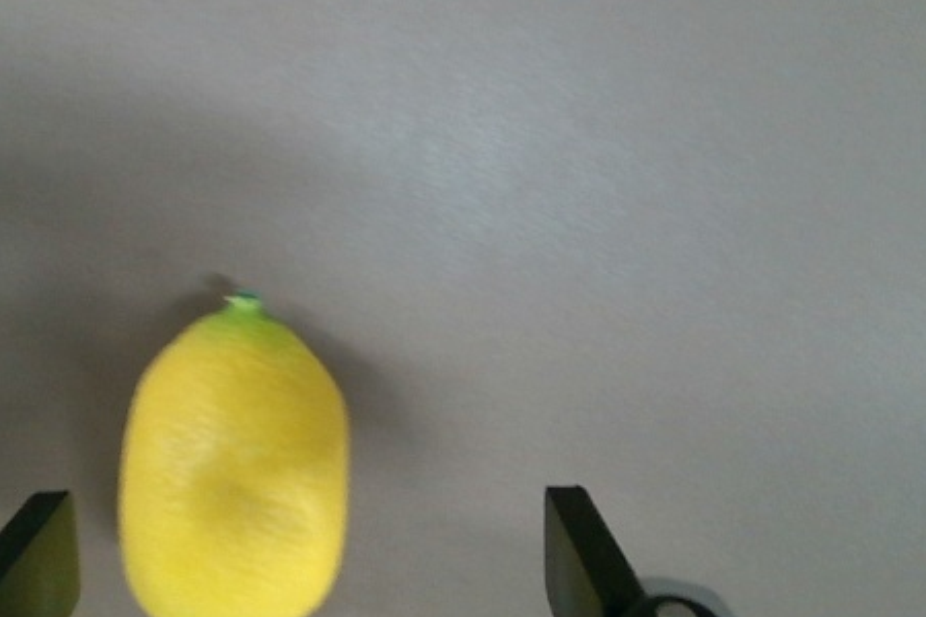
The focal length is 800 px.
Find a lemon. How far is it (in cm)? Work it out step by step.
Location: (233, 445)
Edges: (122, 472), (346, 472)
Size in pixels = 346 - 122 = 224 px
Real size ≈ 5.4 cm
Distance from the camera = focal length × real size / size in pixels = 800 × 5.4 / 224 = 19.3 cm
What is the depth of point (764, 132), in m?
0.241
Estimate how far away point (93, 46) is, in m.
0.221
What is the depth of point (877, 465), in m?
0.255
